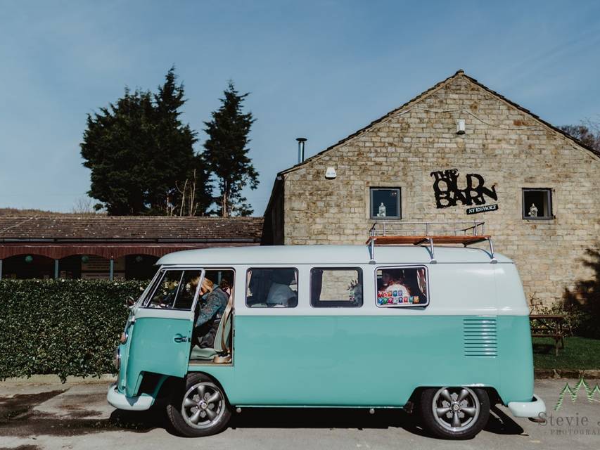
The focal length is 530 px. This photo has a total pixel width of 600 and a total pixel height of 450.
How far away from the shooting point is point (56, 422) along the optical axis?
6945 millimetres

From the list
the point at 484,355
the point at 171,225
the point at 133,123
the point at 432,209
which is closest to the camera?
the point at 484,355

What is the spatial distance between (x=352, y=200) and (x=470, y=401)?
984 cm

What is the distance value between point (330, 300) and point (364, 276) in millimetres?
502

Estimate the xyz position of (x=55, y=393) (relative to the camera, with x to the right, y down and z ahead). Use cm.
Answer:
(-397, 274, 867)

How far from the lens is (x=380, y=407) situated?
6.09 m

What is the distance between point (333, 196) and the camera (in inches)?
611

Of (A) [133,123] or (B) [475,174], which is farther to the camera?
(A) [133,123]

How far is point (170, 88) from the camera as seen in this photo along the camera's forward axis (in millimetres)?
49099

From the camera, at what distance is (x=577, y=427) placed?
6.54m

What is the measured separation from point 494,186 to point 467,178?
34.0 inches

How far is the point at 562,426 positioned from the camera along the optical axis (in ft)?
21.5

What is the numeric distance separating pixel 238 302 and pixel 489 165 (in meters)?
11.8

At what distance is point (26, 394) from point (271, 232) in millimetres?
13700

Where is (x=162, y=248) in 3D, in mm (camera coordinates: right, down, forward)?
(-5428, 928, 20930)

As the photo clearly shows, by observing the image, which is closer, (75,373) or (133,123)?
(75,373)

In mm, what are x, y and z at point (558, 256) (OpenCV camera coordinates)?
(7674, 927, 15536)

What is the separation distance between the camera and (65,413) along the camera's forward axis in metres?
7.36

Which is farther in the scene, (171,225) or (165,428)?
(171,225)

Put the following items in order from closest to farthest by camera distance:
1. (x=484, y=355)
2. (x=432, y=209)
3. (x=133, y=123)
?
(x=484, y=355) → (x=432, y=209) → (x=133, y=123)

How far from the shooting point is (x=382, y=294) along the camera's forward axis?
622 centimetres

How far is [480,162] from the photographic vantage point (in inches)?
621

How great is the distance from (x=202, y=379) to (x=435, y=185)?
1116 cm
